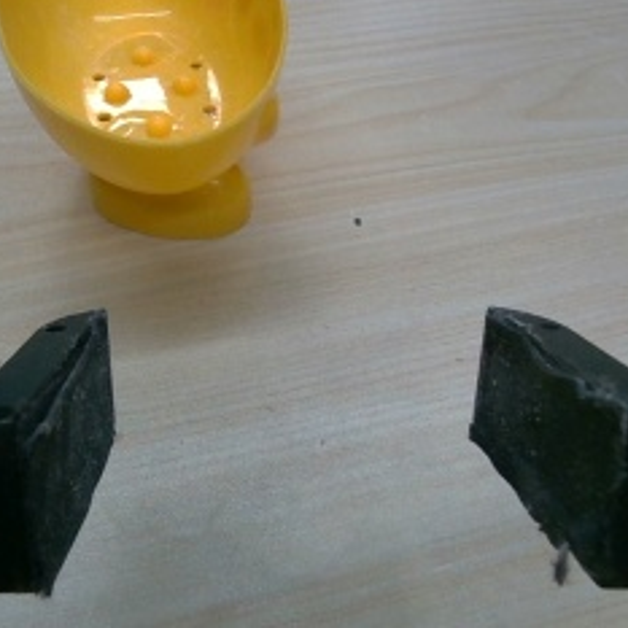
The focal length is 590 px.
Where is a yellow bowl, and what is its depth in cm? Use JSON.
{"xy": [144, 57], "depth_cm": 19.4}
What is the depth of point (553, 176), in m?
0.208
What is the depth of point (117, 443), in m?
0.144
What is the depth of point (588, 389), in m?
0.073
